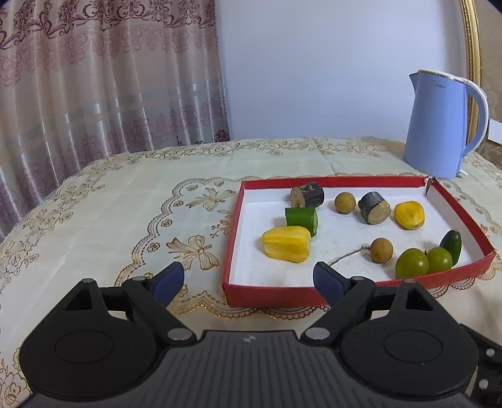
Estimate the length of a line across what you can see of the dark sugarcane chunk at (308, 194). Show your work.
True size ≈ 4.6 cm
Endpoints: (290, 194), (324, 194)
Apparent size = 324 - 290 = 34 px
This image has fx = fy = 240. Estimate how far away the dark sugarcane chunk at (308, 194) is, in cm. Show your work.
Depth = focal length * true size / apparent size = 240 * 4.6 / 34 = 32.5 cm
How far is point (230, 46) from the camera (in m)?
1.06
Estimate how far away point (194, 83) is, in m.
1.08
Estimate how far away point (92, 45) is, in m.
0.54
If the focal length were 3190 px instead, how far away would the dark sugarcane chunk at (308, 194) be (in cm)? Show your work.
Depth = focal length * true size / apparent size = 3190 * 4.6 / 34 = 431.6 cm
